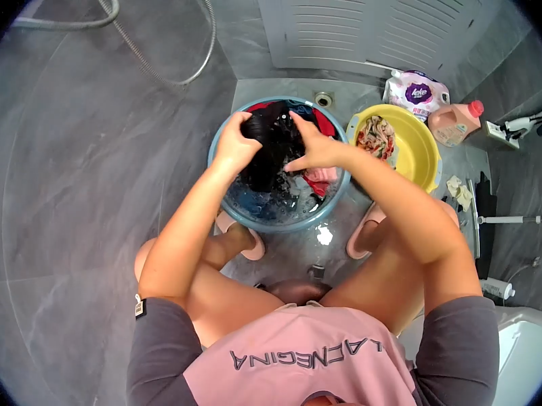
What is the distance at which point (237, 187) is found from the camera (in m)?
0.667

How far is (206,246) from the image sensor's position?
1.536 feet

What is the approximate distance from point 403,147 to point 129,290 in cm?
104.3

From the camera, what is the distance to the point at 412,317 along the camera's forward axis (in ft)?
0.943

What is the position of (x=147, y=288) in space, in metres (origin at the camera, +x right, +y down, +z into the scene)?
(-0.188, 0.129, 0.259)

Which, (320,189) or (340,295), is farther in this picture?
(320,189)

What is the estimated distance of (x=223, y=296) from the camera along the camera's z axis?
16.47 inches

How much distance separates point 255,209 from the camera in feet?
2.147

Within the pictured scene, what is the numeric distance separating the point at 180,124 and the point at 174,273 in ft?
1.368

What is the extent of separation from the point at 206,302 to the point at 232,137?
324mm

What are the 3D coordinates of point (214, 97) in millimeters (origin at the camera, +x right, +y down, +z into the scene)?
(-205, -390, 680)

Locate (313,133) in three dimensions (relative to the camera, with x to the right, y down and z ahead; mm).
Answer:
(80, -133, 379)

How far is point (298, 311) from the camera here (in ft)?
1.085

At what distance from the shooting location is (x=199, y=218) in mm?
300

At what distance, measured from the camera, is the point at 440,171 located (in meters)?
0.577

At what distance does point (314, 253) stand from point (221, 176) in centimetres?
56.1

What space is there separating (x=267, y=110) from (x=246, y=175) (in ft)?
0.765

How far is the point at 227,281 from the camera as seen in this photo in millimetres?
457

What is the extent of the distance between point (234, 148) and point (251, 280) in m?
0.606
